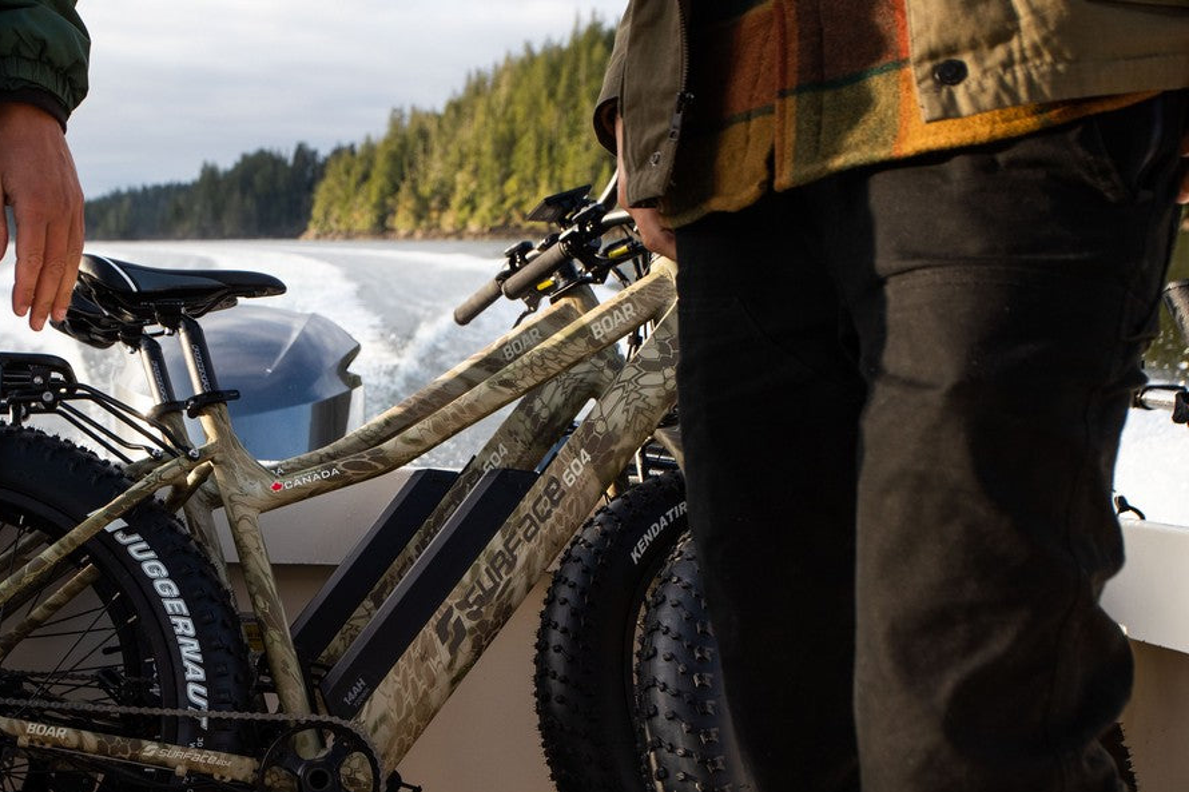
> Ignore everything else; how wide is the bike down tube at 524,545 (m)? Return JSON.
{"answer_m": 0.07}
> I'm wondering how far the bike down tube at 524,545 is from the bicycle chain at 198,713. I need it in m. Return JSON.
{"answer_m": 0.44}
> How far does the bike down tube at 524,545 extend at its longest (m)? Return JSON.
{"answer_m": 0.64}
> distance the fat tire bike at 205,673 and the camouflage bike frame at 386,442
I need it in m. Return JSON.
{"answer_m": 0.37}
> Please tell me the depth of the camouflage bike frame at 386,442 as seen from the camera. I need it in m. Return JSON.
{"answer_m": 2.94}
